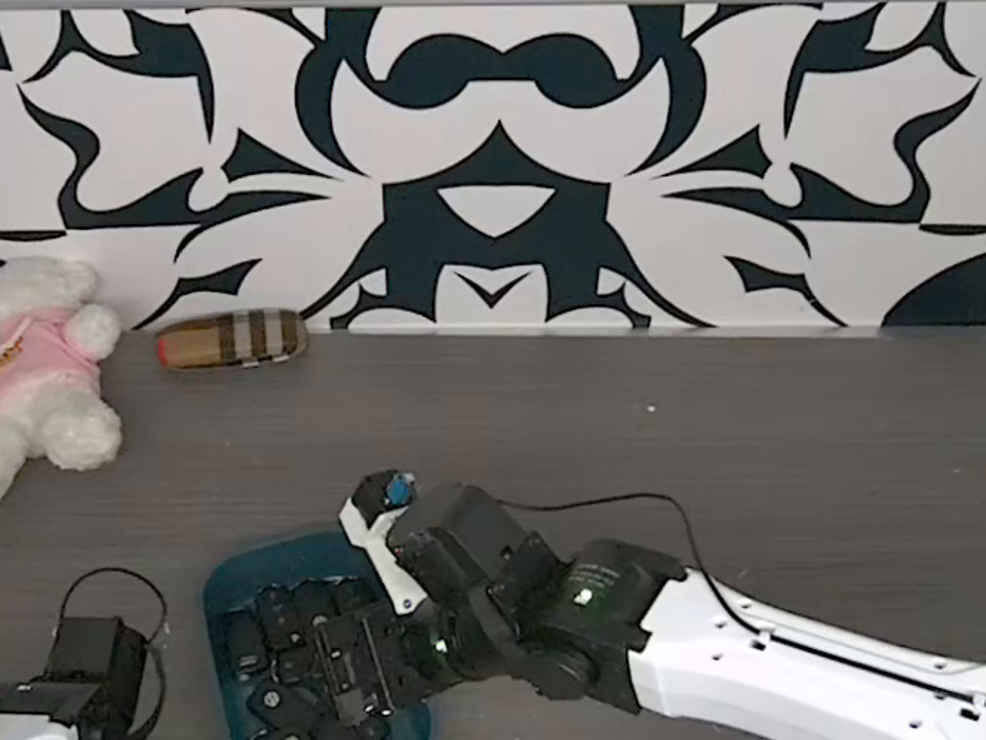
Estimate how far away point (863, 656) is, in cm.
51.9
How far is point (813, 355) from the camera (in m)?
1.236
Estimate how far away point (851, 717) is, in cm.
50.7
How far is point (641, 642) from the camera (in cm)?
55.6
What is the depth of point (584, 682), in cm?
57.9
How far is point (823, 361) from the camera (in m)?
1.242
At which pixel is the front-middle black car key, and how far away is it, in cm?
(248, 644), 96.2 cm
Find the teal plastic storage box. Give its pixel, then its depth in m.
(242, 568), 0.967 m
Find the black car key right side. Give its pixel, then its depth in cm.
(386, 685), 69.9 cm
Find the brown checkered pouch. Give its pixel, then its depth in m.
(226, 341), 1.161 m
